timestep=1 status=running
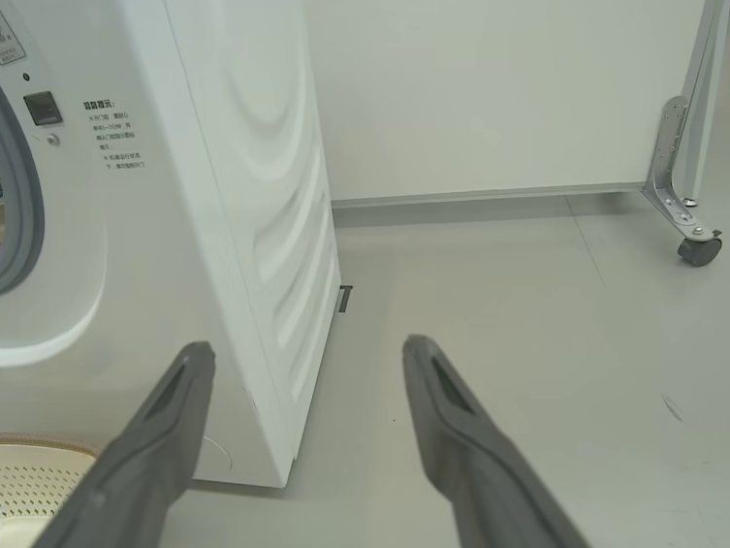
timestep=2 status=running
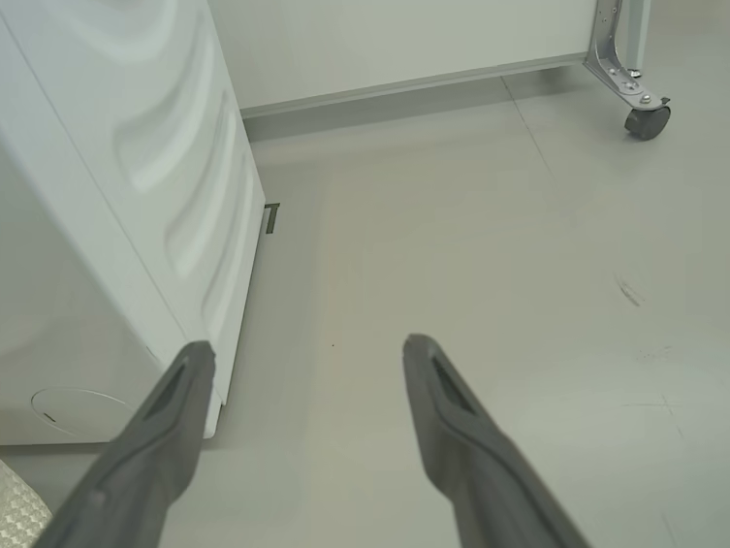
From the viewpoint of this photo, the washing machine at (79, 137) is 29.1 cm away.
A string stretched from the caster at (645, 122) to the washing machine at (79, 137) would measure 76.3 cm.
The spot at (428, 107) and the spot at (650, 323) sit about 55.9 cm from each other.
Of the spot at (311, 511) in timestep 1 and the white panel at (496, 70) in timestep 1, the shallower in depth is the spot at (311, 511) in timestep 1.
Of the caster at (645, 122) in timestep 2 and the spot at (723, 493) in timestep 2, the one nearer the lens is the spot at (723, 493) in timestep 2.
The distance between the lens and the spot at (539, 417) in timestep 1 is 62.8 cm.
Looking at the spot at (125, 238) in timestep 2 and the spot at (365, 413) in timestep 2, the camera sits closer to the spot at (125, 238) in timestep 2.
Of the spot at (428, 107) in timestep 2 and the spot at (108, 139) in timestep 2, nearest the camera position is the spot at (108, 139) in timestep 2.
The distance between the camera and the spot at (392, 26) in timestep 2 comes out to 78.0 cm.
